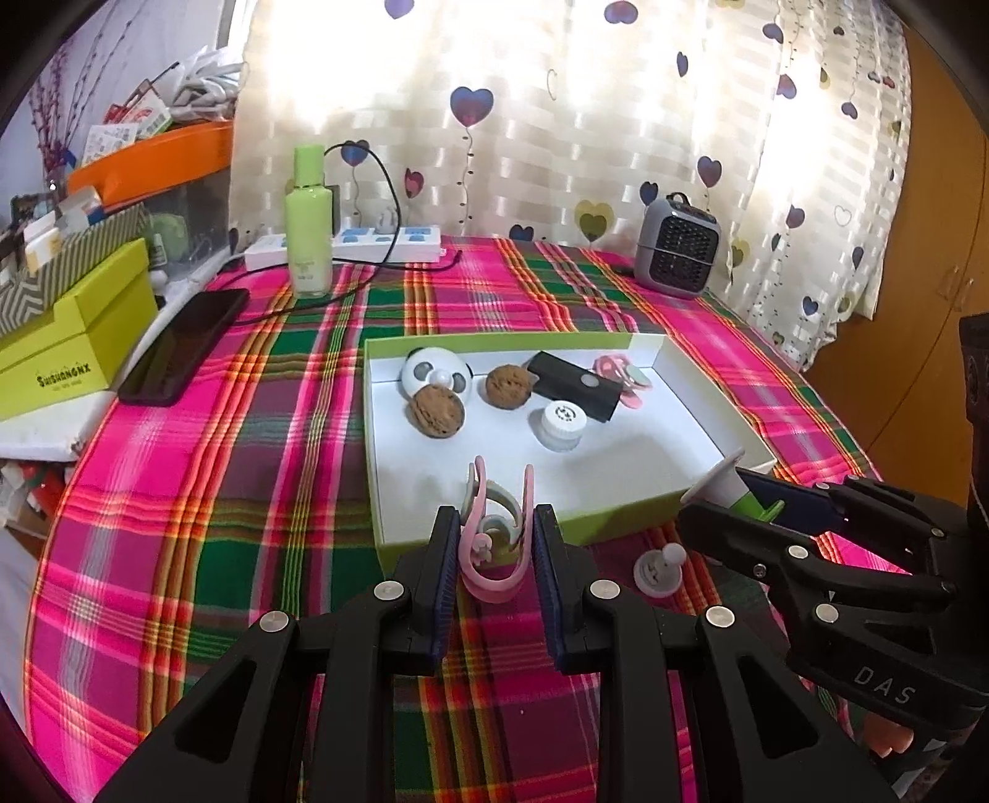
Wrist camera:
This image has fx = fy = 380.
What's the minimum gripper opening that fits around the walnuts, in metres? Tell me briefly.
Probably around 0.032m.
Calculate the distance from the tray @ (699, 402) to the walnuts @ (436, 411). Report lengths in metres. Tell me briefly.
Looks like 0.200m.
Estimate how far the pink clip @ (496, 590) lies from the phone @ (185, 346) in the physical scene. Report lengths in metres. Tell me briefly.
Around 0.314m.
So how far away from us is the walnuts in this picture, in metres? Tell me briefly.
Depth: 0.206m.
